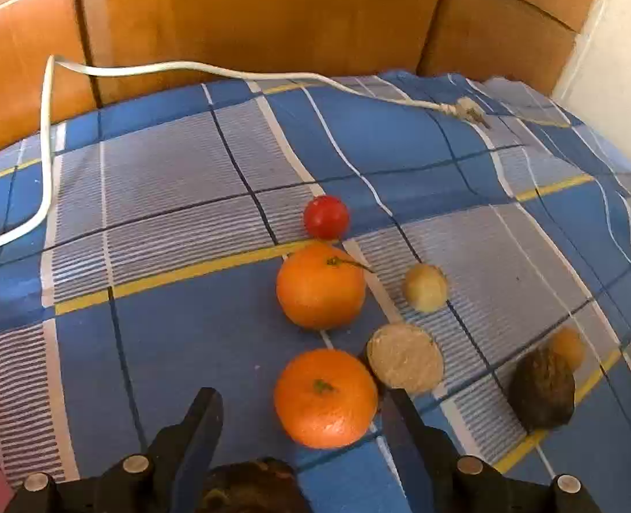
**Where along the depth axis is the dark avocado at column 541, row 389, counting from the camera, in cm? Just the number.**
13.7

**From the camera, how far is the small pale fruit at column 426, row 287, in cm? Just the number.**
16.7

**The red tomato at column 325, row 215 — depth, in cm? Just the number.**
18.9

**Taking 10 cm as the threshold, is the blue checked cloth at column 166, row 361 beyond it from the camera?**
Yes.

